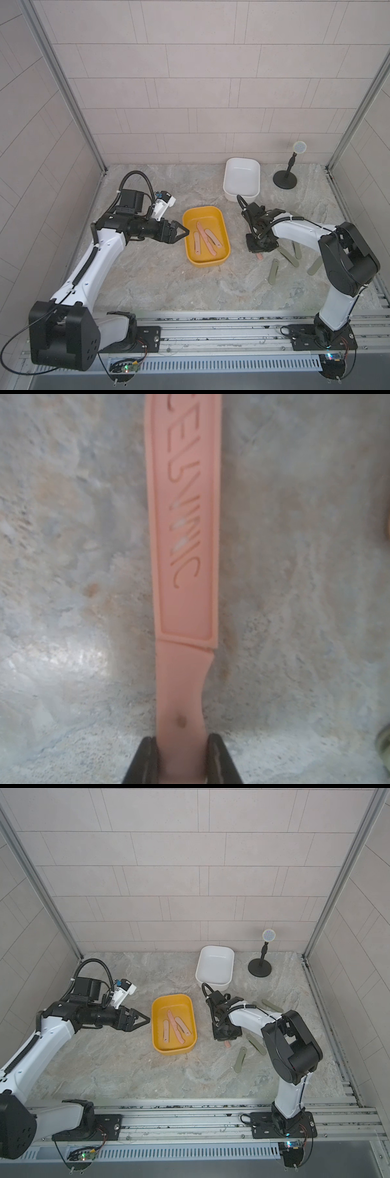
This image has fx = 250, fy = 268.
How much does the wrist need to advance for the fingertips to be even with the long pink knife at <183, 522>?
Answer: 0.9 cm
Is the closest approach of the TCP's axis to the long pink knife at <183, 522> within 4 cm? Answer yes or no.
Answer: No
